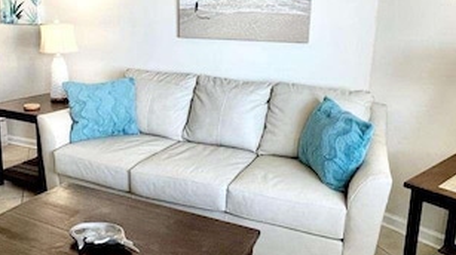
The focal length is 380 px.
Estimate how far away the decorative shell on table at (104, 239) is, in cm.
136.8
